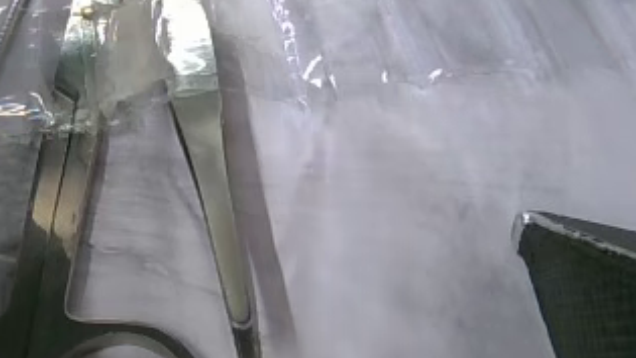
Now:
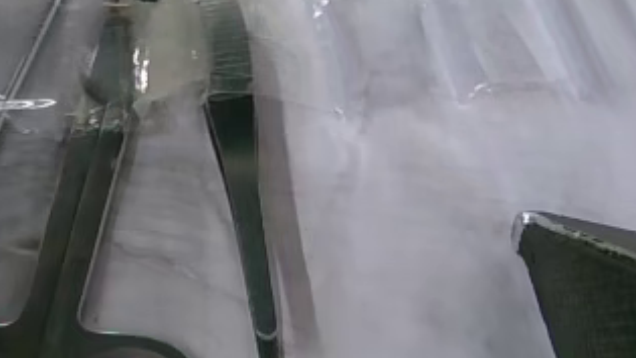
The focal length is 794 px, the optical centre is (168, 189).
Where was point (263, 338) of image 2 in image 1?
[239, 329]
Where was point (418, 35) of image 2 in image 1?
[377, 25]
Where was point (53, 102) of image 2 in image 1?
[20, 106]
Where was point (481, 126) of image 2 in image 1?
[442, 112]
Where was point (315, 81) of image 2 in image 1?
[279, 75]
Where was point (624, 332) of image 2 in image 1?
on the gripper
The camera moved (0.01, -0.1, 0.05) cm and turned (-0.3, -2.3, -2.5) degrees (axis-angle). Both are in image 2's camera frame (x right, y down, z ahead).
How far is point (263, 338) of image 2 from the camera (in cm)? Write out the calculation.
In image 1: (239, 329)
Lens distortion: small
Corrected for the turn = (239, 329) rotated by (0.3, 2.3, 2.5) degrees = (265, 329)
Parallax in y = 329 - 338 = -9 px, too small to triangulate
Depth ≈ 9.4 cm
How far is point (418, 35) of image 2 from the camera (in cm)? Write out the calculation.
In image 1: (377, 25)
Lens distortion: small
Corrected for the turn = (377, 25) rotated by (0.3, 2.3, 2.5) degrees = (419, 29)
Parallax in y = 29 - 35 = -6 px, too small to triangulate
Depth ≈ 12.4 cm
